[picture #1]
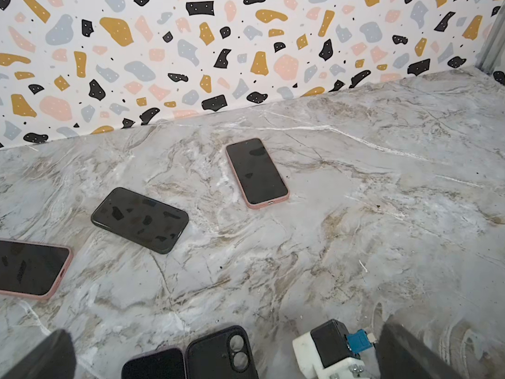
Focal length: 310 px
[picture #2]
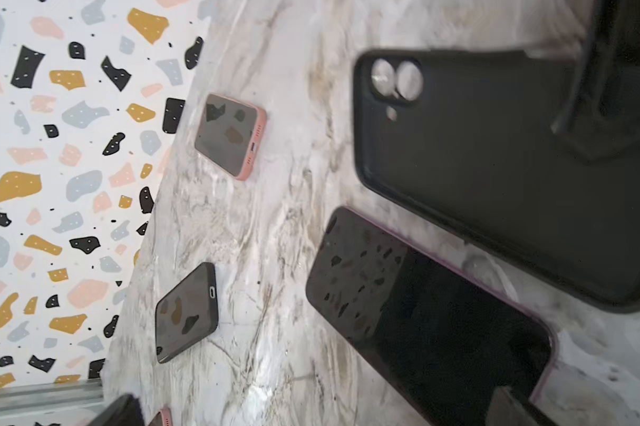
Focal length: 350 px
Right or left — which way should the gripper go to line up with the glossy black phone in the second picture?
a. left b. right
a
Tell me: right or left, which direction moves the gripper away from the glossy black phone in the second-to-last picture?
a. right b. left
a
